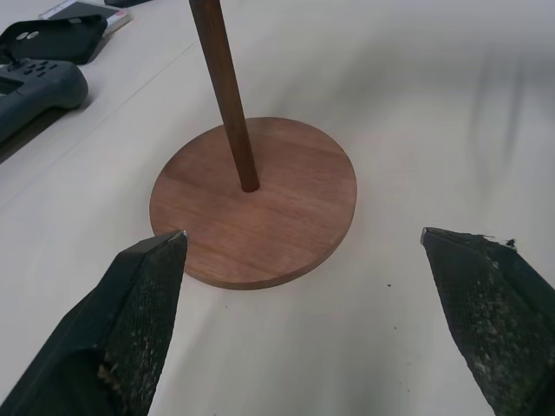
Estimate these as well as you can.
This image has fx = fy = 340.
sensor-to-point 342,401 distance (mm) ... 160
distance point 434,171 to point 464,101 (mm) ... 80
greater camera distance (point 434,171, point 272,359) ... point 434,171
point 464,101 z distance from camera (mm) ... 266
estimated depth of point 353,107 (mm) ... 278
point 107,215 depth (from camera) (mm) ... 246
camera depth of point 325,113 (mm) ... 278
